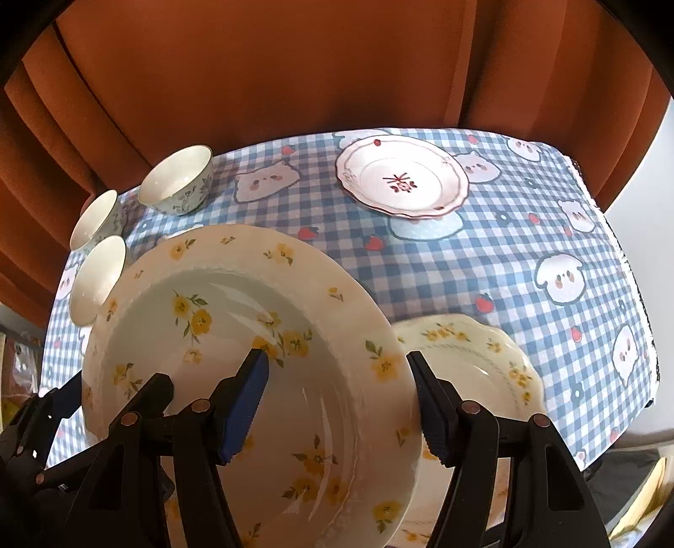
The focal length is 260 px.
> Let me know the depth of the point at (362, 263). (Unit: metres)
Maybe 0.272 m.
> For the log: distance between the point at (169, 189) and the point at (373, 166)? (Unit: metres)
Approximately 0.310 m.
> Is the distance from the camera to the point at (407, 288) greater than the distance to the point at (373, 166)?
no
